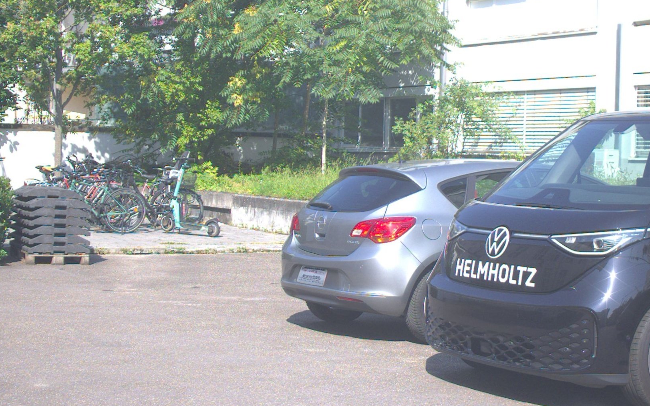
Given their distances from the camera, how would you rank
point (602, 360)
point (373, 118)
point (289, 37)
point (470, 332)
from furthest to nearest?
1. point (373, 118)
2. point (289, 37)
3. point (470, 332)
4. point (602, 360)

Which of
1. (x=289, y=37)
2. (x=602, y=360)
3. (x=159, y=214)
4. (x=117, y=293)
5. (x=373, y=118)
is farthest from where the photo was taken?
(x=373, y=118)

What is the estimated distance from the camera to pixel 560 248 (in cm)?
824

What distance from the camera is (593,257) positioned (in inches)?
319

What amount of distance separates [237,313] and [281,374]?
360cm

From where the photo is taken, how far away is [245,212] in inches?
962

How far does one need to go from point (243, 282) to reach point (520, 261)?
7.78 m

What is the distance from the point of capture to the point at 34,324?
11.4 m

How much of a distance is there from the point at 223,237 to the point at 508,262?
43.0ft

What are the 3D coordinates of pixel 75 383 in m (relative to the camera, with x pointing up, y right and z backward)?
(-1.13, -1.58, -8.65)

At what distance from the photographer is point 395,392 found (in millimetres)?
8809

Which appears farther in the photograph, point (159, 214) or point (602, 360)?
point (159, 214)

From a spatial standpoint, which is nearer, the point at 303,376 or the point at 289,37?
the point at 303,376

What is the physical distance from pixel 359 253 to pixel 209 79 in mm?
16117

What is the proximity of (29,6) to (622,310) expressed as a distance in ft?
63.3

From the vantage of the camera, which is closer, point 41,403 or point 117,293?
point 41,403

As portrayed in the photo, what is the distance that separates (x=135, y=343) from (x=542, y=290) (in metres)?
3.54

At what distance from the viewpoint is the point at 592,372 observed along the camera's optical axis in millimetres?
8019

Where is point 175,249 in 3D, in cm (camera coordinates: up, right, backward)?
(-66, -214, -1958)

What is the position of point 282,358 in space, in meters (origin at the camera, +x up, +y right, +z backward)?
(-1.13, -0.31, -10.03)

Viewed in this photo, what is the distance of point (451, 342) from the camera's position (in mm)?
8953

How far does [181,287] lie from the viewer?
1535 centimetres

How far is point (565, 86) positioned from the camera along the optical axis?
2520cm
